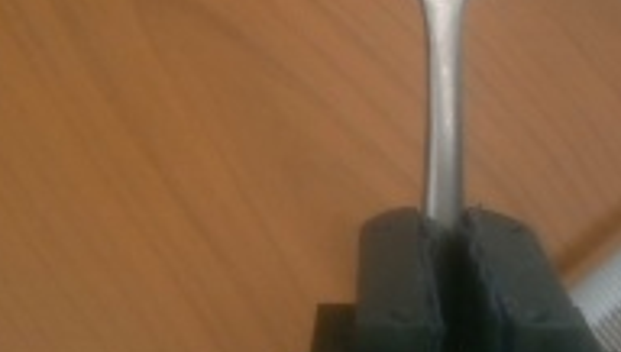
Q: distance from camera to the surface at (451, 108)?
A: I'd estimate 0.097 m.
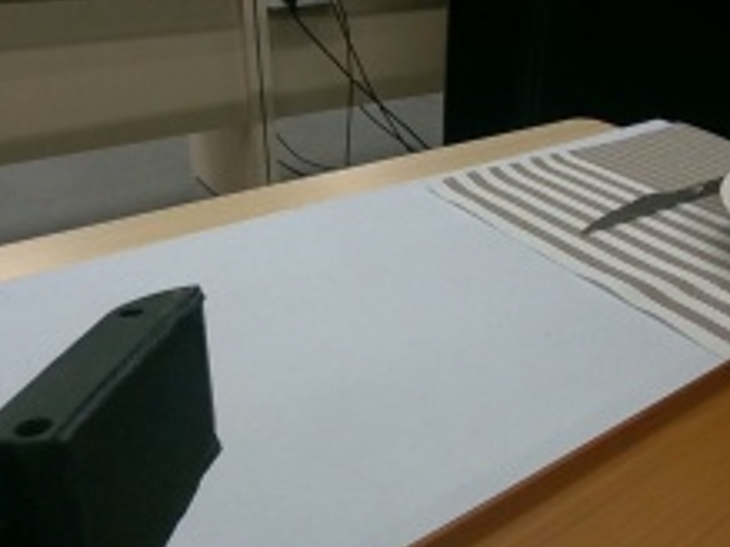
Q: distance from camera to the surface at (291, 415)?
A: I'd estimate 0.330 m.
